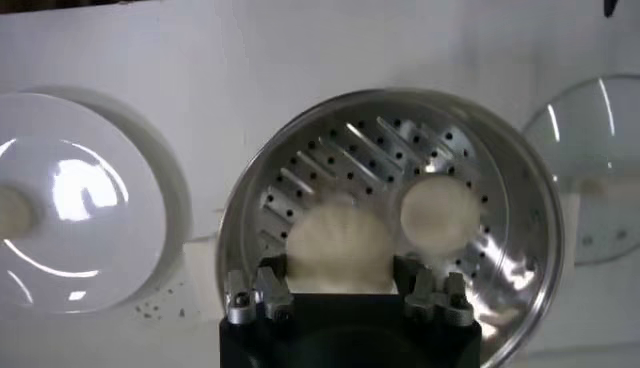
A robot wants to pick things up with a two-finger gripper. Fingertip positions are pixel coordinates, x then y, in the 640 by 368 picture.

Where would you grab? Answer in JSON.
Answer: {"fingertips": [[404, 243], [468, 177]]}

